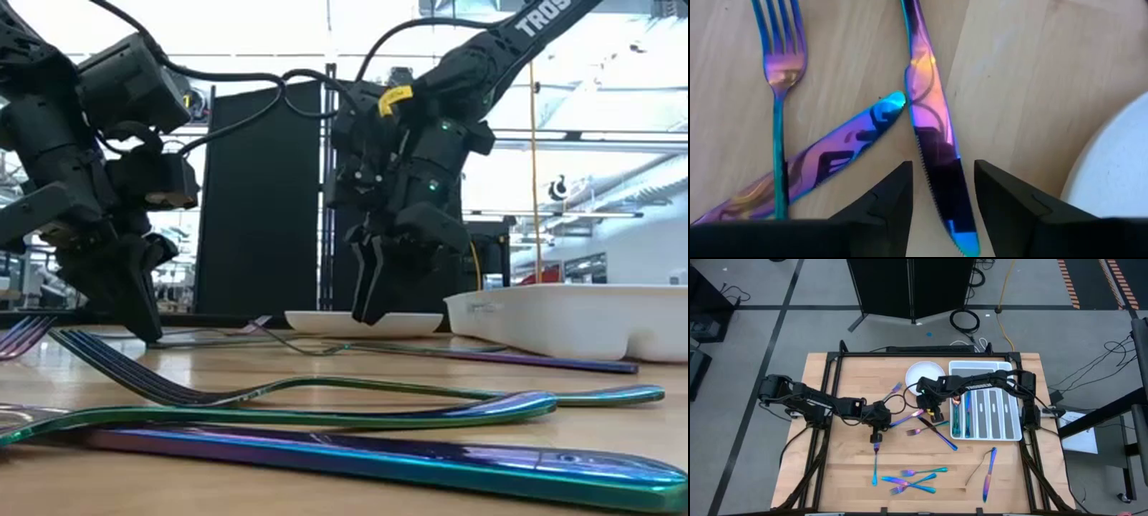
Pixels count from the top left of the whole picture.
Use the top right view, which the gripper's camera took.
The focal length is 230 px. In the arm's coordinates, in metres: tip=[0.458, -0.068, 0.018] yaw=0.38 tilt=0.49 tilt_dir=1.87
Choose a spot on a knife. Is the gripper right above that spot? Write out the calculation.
Knife: at (933, 143)
Where the gripper would land: (940, 168)
Error right in the image ≈ -0.003 m
Error up in the image ≈ 0.013 m
Image right, in the arm's axes = (cos(yaw), sin(yaw)) = (cos(0.38), sin(0.38)) = (0.929, 0.371)
Image up, in the arm's axes = (-sin(yaw), cos(yaw)) = (-0.371, 0.929)
Move = error right × image right + error up × image up = -0.003 × (0.929, 0.371) + 0.013 × (-0.371, 0.929) = (-0.008, 0.011) m
Goal = tip + move = (0.458, -0.068) + (-0.008, 0.011) = (0.450, -0.057) m
Length of the move = √((-0.008)² + 0.011²) = 0.014 m
Lined up (within 0.02 m)? 0.014 < 0.02, so yes
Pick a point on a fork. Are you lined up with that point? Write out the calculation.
Fork: at (780, 78)
Where the gripper would land: (940, 168)
Error right in the image ≈ -0.087 m
Error up in the image ≈ 0.049 m
Image right, in the arm's axes = (cos(yaw), sin(yaw)) = (cos(0.38), sin(0.38)) = (0.929, 0.371)
Image up, in the arm's axes = (-sin(yaw), cos(yaw)) = (-0.371, 0.929)
Move = error right × image right + error up × image up = -0.087 × (0.929, 0.371) + 0.049 × (-0.371, 0.929) = (-0.099, 0.013) m
Goal = tip + move = (0.458, -0.068) + (-0.099, 0.013) = (0.359, -0.055) m
Length of the move = √((-0.099)² + 0.013²) = 0.100 m
Lined up (within 0.02 m)? 0.100 ≥ 0.02, so no
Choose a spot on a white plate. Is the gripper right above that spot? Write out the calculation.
White plate: at (1112, 164)
Where the gripper would land: (940, 168)
Error right in the image ≈ 0.095 m
Error up in the image ≈ 0.002 m
Image right, in the arm's axes = (cos(yaw), sin(yaw)) = (cos(0.38), sin(0.38)) = (0.929, 0.371)
Image up, in the arm's axes = (-sin(yaw), cos(yaw)) = (-0.371, 0.929)
Move = error right × image right + error up × image up = 0.095 × (0.929, 0.371) + 0.002 × (-0.371, 0.929) = (0.088, 0.037) m
Goal = tip + move = (0.458, -0.068) + (0.088, 0.037) = (0.546, -0.031) m
Length of the move = √(0.088² + 0.037²) = 0.095 m
Lined up (within 0.02 m)? 0.095 ≥ 0.02, so no
